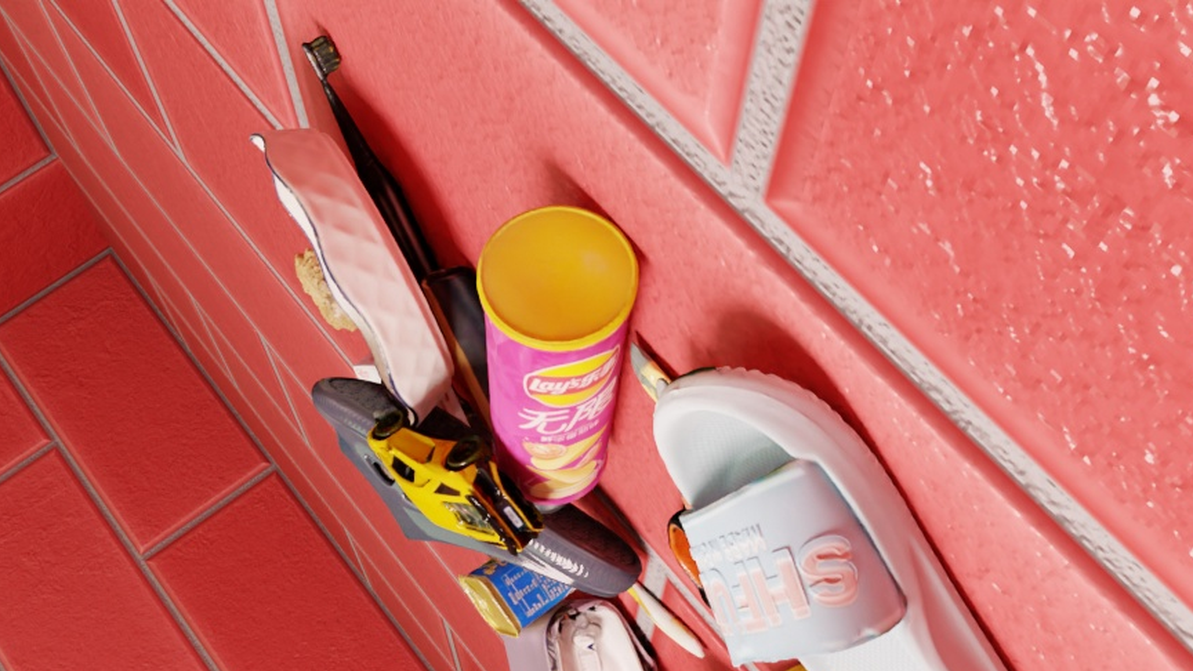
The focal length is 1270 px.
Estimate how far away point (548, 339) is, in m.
0.618
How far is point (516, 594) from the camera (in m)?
0.980
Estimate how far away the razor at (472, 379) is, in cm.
79.2
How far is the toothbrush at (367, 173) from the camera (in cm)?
80.0
